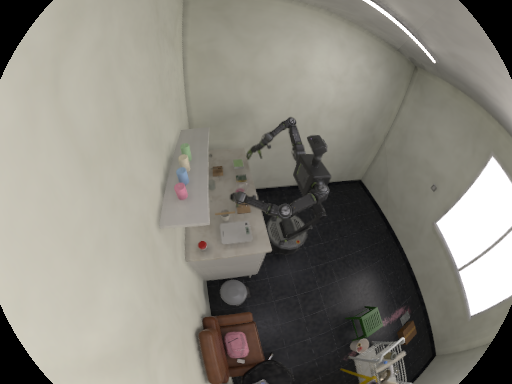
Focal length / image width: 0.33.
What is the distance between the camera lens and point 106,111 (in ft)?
0.942

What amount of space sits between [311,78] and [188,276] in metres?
2.128

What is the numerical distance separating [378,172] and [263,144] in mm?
2530

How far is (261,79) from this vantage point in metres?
1.394

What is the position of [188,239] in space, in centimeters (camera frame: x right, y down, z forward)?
(-48.5, 34.1, 111.3)

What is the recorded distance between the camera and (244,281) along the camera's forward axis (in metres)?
1.751

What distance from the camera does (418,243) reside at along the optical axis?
1.693 metres

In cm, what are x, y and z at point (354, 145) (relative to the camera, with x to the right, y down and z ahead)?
(156.7, -74.0, 229.6)

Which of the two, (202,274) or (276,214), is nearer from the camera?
(276,214)

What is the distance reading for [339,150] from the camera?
2325 mm

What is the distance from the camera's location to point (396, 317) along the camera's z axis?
1.322 meters

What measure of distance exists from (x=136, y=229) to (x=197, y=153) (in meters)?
0.686

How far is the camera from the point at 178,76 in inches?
40.42

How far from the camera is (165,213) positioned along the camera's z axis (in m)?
0.715

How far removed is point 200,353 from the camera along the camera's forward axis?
2.277 ft

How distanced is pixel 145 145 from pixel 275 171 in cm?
198.0

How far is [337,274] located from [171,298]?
2.004 meters

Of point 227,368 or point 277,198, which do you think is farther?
point 277,198

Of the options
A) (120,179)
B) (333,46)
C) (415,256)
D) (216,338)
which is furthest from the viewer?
(415,256)

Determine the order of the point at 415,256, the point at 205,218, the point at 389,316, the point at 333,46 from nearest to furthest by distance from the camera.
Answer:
the point at 205,218, the point at 333,46, the point at 389,316, the point at 415,256

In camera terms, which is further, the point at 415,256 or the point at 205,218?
the point at 415,256

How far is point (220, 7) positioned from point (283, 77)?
941mm

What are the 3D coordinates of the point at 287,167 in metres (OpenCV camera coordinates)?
(0.456, -0.355, 2.395)
